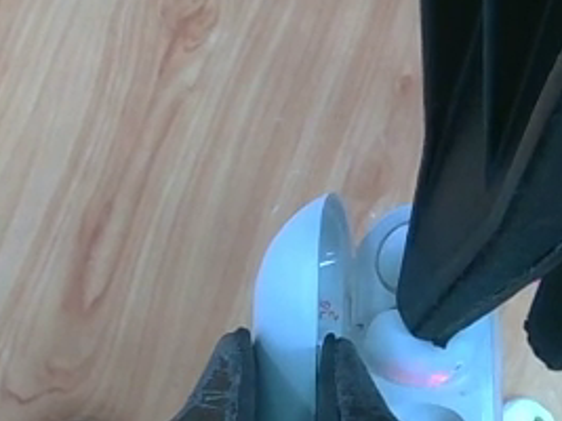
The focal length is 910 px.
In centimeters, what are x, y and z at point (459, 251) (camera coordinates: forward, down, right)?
(12.2, 0.6, 2.4)

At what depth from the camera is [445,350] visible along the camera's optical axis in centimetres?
14.8

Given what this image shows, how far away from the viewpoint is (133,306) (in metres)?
0.370

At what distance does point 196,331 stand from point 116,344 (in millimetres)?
32

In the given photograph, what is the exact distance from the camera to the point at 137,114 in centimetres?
40.2

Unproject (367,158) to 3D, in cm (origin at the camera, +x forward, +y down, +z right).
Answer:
(39.1, -2.2, 3.7)

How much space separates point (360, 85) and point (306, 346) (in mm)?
281

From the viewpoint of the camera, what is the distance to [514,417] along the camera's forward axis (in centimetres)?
33.8

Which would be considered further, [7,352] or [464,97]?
[7,352]

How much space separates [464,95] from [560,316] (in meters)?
0.041

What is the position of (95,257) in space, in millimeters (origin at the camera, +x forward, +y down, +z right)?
(378, 20, -76)

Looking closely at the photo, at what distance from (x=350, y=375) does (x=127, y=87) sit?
30.7 cm

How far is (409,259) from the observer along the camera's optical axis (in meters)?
0.141

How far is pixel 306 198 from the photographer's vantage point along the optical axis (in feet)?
1.262

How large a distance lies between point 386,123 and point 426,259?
0.268 m

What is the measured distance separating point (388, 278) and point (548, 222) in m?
0.051

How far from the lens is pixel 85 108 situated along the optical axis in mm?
403

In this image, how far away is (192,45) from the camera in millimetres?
414

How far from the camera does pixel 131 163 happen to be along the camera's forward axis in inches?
15.47
